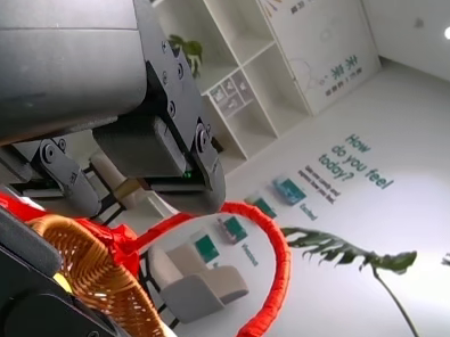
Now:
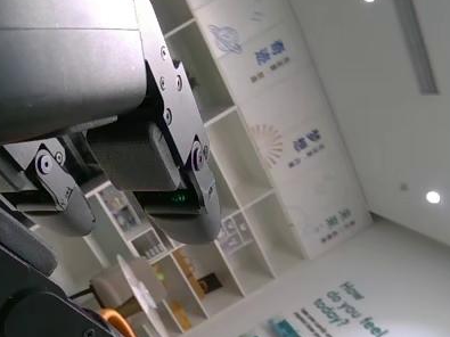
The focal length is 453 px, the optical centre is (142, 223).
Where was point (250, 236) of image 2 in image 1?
[250, 95]
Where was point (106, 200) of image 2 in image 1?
hidden
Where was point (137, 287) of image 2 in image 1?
hidden
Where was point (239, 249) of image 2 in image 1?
[240, 111]
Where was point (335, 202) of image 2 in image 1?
[341, 48]
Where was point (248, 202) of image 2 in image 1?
[248, 57]
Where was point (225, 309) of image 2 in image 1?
[227, 173]
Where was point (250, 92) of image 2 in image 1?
out of view
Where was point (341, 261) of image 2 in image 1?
[346, 113]
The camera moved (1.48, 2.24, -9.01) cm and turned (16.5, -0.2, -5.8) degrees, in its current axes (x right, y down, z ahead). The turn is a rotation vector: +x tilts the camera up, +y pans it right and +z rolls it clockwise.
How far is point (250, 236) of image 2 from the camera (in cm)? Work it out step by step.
Same point in image 1: (250, 95)
Lens distortion: small
Corrected for the turn = (250, 95) rotated by (-16.5, 0.2, 5.8) degrees = (253, 240)
Shift in y = 240 - 236 = 4 px, too small to triangulate
Depth by eye ≈ 418.7 cm
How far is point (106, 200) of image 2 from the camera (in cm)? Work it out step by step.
Same point in image 1: hidden, so can't triangulate
Depth by eye ≈ 390.7 cm
